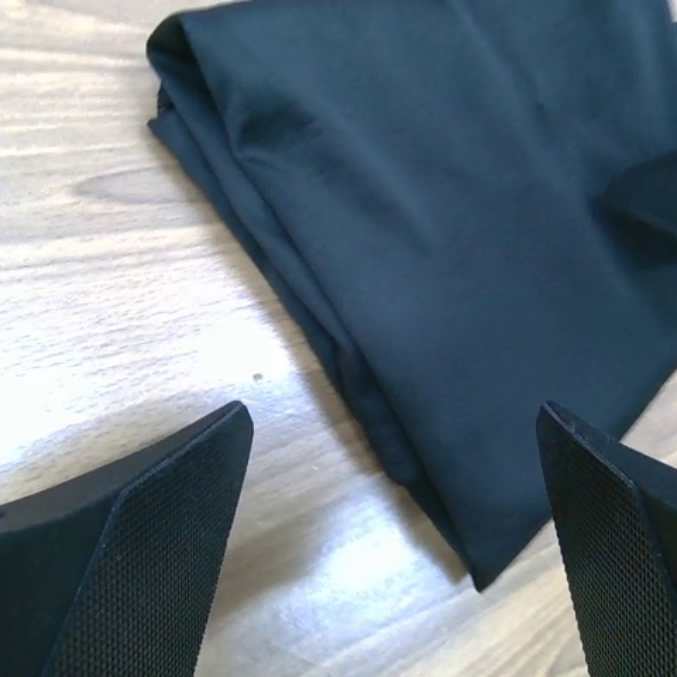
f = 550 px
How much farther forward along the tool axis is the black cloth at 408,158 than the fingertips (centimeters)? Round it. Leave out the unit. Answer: 10
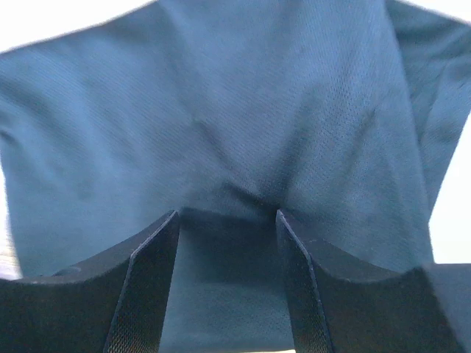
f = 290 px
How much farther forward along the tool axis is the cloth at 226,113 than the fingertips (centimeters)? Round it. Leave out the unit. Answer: 5
